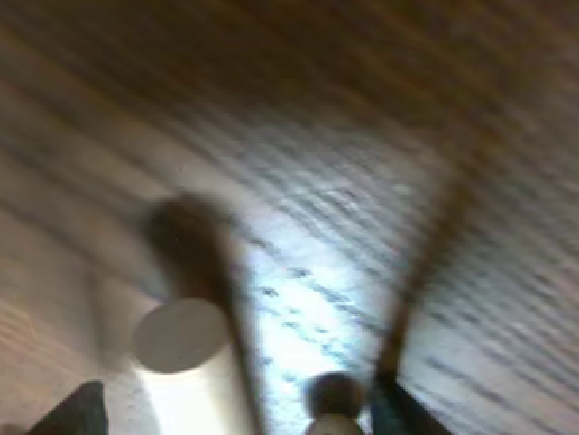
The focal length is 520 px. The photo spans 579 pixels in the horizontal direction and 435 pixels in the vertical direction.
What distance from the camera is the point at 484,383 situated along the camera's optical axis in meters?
0.095

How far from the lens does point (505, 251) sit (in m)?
0.080

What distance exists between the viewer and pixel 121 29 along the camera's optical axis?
0.064 m

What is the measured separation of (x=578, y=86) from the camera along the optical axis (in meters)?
0.067

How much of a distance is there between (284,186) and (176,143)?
0.017m

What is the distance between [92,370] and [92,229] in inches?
1.34

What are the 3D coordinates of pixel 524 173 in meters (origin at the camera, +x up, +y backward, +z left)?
(0.006, -0.073, -0.031)

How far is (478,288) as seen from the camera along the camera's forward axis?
8.4cm

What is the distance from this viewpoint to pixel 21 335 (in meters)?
0.093

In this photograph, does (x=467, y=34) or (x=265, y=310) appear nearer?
(x=467, y=34)

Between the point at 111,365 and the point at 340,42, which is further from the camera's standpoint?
the point at 111,365

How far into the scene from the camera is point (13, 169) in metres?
0.074

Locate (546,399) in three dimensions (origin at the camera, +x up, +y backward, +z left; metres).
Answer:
(-0.032, -0.096, -0.045)

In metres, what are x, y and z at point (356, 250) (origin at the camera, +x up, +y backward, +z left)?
(-0.005, -0.080, -0.010)

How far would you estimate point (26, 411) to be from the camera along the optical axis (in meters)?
0.105

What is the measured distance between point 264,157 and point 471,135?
27 millimetres

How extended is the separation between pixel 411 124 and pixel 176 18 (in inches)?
1.30

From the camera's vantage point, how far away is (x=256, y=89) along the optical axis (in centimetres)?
6.8

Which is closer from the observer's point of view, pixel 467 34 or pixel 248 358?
pixel 467 34
